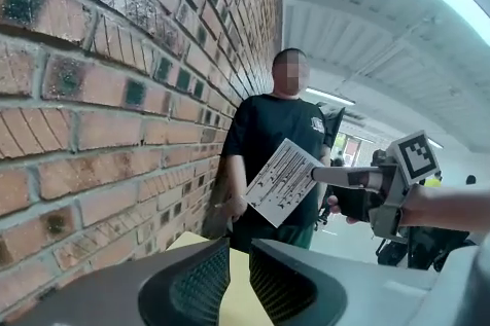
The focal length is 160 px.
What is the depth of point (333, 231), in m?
2.33
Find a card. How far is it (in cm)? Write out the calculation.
Position in the image: (283, 182)
Edges: (260, 213), (306, 153)
Span in pixels = √((306 − 260)² + (213 − 153)²) = 76 px
Actual span ≈ 13.4 cm
Distance from the camera = focal length × actual span / span in pixels = 160 × 13.4 / 76 = 28.2 cm
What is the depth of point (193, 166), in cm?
49.7
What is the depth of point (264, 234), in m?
0.75
